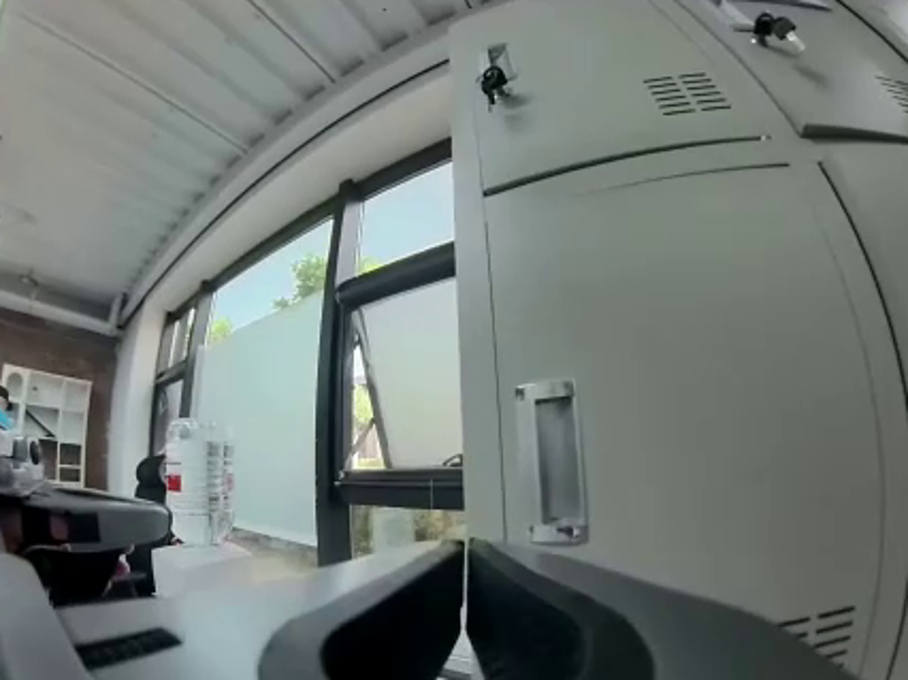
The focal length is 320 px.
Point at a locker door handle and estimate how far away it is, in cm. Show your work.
Position in the image: (550, 431)
Endpoints: (527, 465), (580, 460)
Size in pixels = sqrt((580 - 527)^2 + (465 - 460)^2) = 53 px
Physical size: about 3.5 cm
Depth = focal length * physical size / size in pixels = 320 * 3.5 / 53 = 21.1 cm
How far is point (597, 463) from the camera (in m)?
0.19
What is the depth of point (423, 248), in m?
1.31
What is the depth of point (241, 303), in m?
1.93
